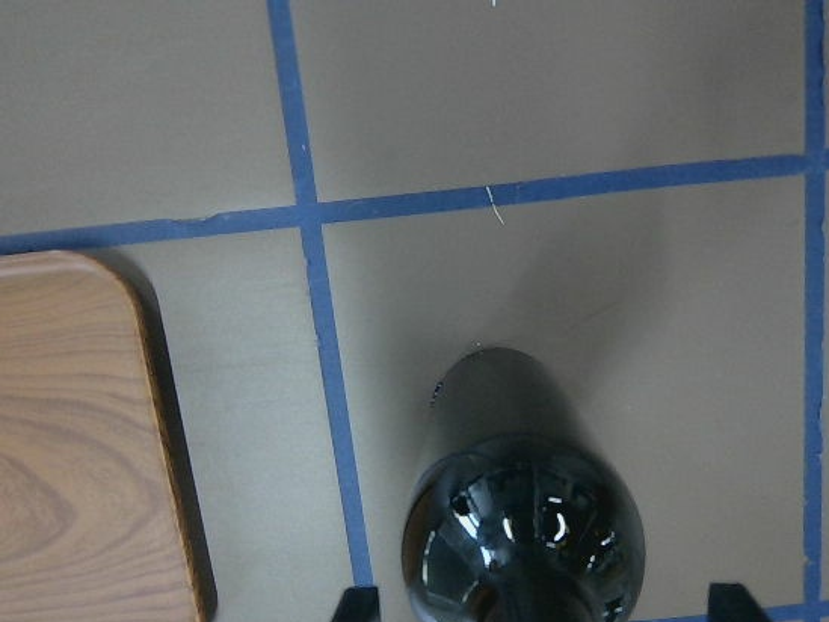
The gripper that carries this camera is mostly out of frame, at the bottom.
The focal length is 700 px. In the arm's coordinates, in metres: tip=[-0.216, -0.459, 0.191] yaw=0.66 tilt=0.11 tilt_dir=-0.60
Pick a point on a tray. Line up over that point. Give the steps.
Tray: pixel (76, 483)
Spot straight below the gripper: (541, 615)
Offset right in the picture ≈ -0.212 m
Offset up in the picture ≈ -0.039 m (as if seen from straight overhead; perspective puts the point's pixel above the landing spot)
Picture right, in the arm's axes = (cos(yaw), sin(yaw)) = (cos(0.66), sin(0.66)) = (0.790, 0.613)
Picture up, in the arm's axes = (-sin(yaw), cos(yaw)) = (-0.613, 0.790)
Move = offset right × picture right + offset up × picture up = -0.212 × (0.790, 0.613) + (-0.039) × (-0.613, 0.790) = (-0.144, -0.161) m
New position = tip + move = (-0.216, -0.459) + (-0.144, -0.161) = (-0.360, -0.620) m
Distance to move = √((-0.144)² + (-0.161)²) = 0.216 m
Lined up before the move (within 0.02 m)? 0.216 ≥ 0.02, so no
